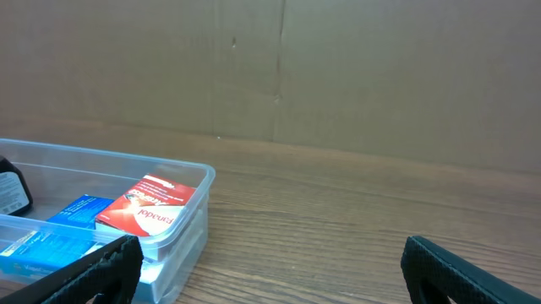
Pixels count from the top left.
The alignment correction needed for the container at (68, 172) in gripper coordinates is 27 cm left and 11 cm down.
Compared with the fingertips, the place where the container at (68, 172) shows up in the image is higher.
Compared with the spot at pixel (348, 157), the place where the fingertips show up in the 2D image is lower.
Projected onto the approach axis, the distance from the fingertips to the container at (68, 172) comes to 25 cm.
